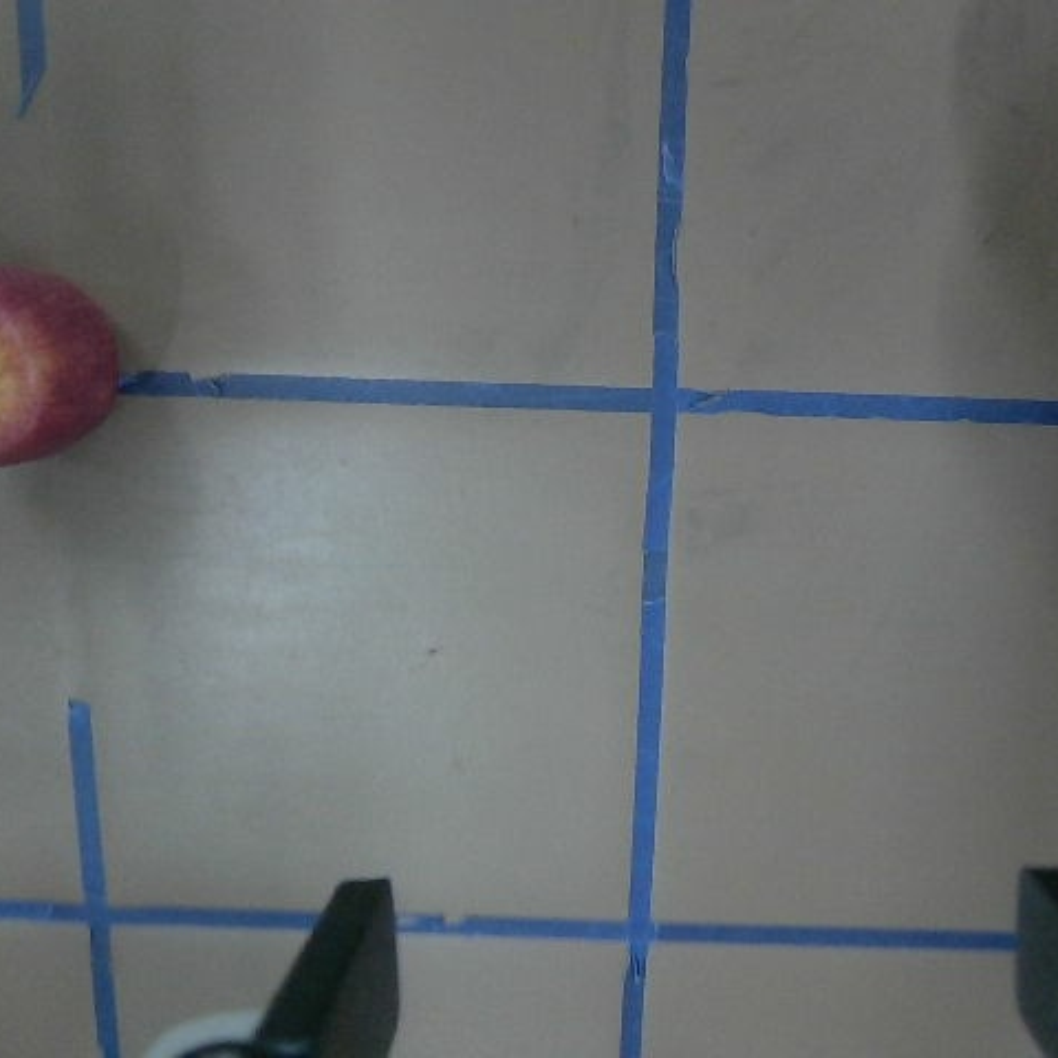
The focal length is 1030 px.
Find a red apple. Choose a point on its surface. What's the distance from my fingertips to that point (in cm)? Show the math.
Where the fingertips would meet: at (699, 898), depth ≈ 16.0 cm
Red apple: at (14, 347), depth ≈ 35.2 cm
Forward = object depth - fingertip depth = 35.2 - 16.0 = 19.2 cm
Right of the fingertips ≈ -22.2 cm
Down from the fingertips ≈ -12.0 cm
Straight-line distance = √(forward² + right² + down²) = √(19.2² + (-22.2)² + (-12.0)²) = 31.7 cm
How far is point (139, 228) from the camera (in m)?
0.398
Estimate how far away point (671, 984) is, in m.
0.470
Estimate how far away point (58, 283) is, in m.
0.386
